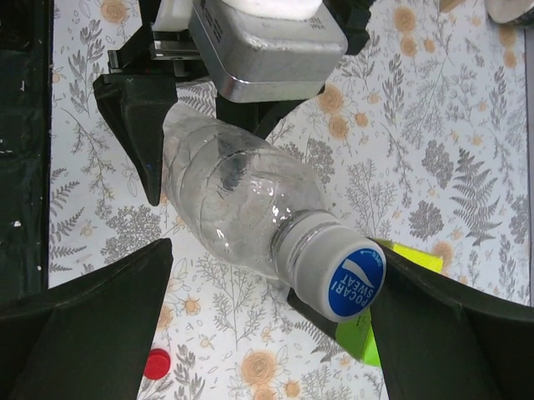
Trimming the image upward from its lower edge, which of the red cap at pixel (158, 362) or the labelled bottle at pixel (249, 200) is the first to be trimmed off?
The red cap.
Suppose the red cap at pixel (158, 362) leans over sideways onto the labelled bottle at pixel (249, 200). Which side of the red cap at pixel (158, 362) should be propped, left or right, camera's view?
Right.
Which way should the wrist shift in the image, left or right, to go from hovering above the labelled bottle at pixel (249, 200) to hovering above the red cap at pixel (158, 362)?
Left.
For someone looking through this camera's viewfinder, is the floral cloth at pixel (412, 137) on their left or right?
Right.
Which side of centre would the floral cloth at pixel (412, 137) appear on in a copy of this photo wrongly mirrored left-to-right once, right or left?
Left.
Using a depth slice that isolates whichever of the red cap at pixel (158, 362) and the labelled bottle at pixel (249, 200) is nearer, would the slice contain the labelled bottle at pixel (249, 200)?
Yes.
